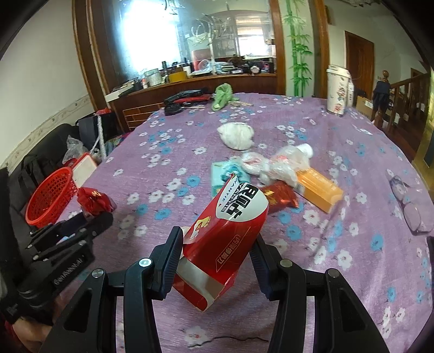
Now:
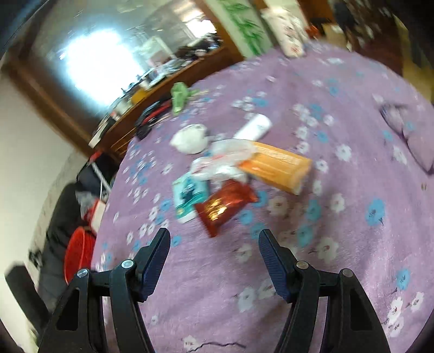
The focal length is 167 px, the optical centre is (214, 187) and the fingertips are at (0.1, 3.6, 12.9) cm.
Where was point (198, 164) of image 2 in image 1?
[251, 157]
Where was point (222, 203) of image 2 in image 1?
[274, 196]
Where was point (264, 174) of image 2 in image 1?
[311, 188]
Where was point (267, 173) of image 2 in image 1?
[313, 188]
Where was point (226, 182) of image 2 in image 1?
[277, 182]
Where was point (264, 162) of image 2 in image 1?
[310, 179]
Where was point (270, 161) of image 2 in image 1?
[315, 181]
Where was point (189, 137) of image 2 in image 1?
[239, 133]
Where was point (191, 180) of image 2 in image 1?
[237, 168]
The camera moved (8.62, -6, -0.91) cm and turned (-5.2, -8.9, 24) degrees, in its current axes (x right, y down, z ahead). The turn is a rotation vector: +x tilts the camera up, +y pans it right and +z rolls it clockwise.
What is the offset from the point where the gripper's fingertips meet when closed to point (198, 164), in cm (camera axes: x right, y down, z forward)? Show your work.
In image 1: (251, 157)
Lens distortion: small
Without the rotation = (251, 157) rotated by (5.2, 8.9, -24) degrees = (260, 121)
Parallax in x = 260 − 198 = 62 px
Pixels from centre = 260 − 214 = 46 px
Depth = (focal length × move right − pixels from centre × move ahead) ÷ parallax = (167 × 8.62 − 46 × (-0.91)) ÷ 62 = (1439.54 − (-41.86)) ÷ 62 = 1481.4 ÷ 62 = 23.9 cm
Right of the camera = (x − centre x) × depth ÷ focal length = (198 − 214) × 23.9 ÷ 167 = -2.3 cm
Down from the camera = (y − centre y) × depth ÷ focal length = (164 − 187) × 23.9 ÷ 167 = -3.3 cm
Offset = (right, down, depth) − fingertips = (-2.3, -3.3, 23.9) − (0.1, 3.6, 12.9) = (-2.4, -6.9, 11.0) cm
Is that point where the fingertips would close? no
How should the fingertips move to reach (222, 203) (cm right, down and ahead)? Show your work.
In image 1: (274, 196)
Lens distortion: small
Without the rotation = (274, 196) rotated by (5.2, 8.9, -24) degrees = (300, 149)
Parallax in x = 300 − 222 = 78 px
Pixels from centre = 300 − 214 = 86 px
Depth = (focal length × move right − pixels from centre × move ahead) ÷ parallax = (167 × 8.62 − 86 × (-0.91)) ÷ 78 = (1439.54 − (-78.26)) ÷ 78 = 1517.8 ÷ 78 = 19.5 cm
Right of the camera = (x − centre x) × depth ÷ focal length = (222 − 214) × 19.5 ÷ 167 = 0.9 cm
Down from the camera = (y − centre y) × depth ÷ focal length = (203 − 187) × 19.5 ÷ 167 = 1.9 cm
Offset = (right, down, depth) − fingertips = (0.9, 1.9, 19.5) − (0.1, 3.6, 12.9) = (0.8, -1.7, 6.6) cm
Is that point where the fingertips would close? no
